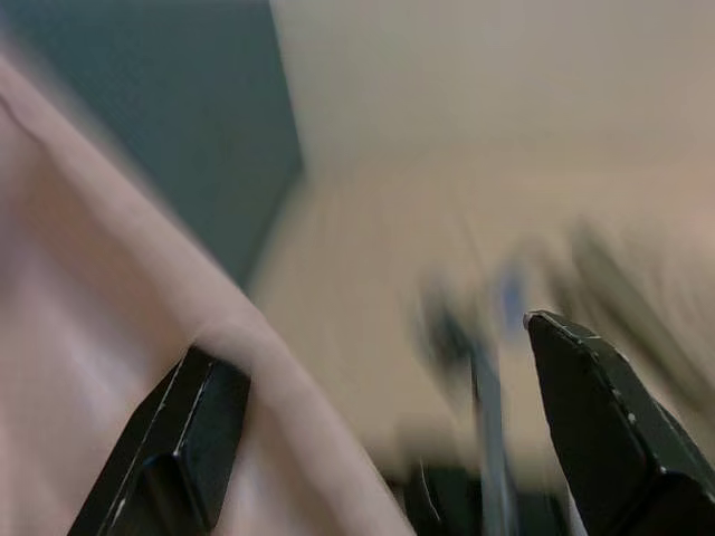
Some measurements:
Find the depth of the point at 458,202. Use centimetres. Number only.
83.2
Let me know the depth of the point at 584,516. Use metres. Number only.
0.077
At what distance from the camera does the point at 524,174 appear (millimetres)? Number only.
871
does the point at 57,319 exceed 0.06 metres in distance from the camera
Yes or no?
Yes.
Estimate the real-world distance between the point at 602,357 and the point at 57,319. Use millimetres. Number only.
111
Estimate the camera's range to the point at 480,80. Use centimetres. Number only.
83.7
